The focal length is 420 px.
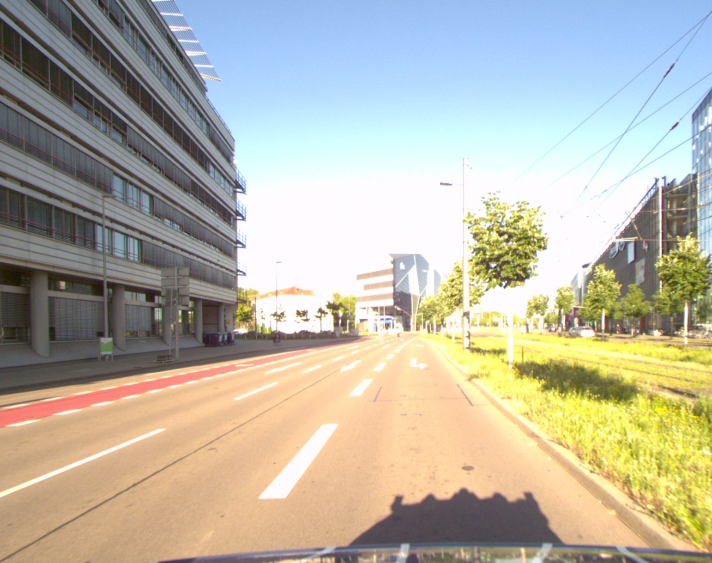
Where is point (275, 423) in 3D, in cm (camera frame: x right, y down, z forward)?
(-141, 259, 762)

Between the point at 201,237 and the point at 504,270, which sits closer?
the point at 504,270

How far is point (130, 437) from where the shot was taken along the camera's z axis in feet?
24.0

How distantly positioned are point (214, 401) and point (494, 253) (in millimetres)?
8475

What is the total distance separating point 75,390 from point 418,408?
1219 cm

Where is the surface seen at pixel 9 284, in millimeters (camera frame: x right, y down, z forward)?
(-14608, 294, 20194)

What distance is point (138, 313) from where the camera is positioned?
2974 cm

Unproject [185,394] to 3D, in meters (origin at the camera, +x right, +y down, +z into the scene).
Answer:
(-4.73, 3.25, 12.35)

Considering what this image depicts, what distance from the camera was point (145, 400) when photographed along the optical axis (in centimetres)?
1139

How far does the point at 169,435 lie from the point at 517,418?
19.1 ft

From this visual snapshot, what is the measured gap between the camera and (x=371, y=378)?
13717mm

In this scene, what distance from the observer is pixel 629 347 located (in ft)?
81.5

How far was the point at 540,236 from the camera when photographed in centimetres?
1202

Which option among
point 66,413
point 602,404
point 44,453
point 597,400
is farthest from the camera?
point 66,413

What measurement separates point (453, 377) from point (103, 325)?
21.7 meters

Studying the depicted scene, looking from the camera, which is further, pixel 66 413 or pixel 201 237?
pixel 201 237

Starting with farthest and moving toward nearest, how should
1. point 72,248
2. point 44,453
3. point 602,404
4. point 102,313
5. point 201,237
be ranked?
point 201,237, point 102,313, point 72,248, point 602,404, point 44,453

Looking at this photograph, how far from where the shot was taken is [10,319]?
1982cm

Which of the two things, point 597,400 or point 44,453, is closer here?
point 44,453

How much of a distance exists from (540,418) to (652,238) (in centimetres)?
7305

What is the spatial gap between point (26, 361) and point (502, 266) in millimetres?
20079

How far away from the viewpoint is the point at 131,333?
95.2ft

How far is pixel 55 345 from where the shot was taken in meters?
22.0
